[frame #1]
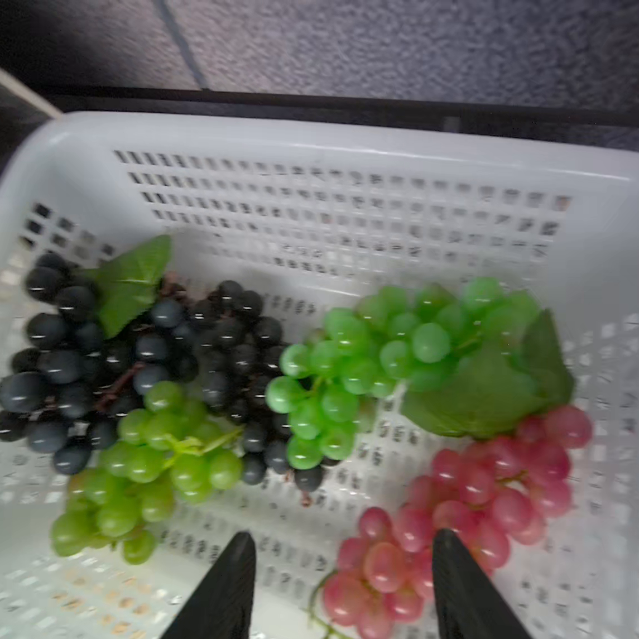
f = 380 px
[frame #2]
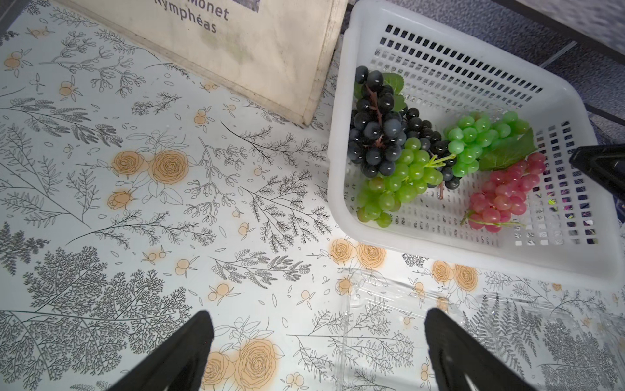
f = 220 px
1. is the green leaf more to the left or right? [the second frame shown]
right
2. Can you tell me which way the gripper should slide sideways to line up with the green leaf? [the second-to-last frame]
right
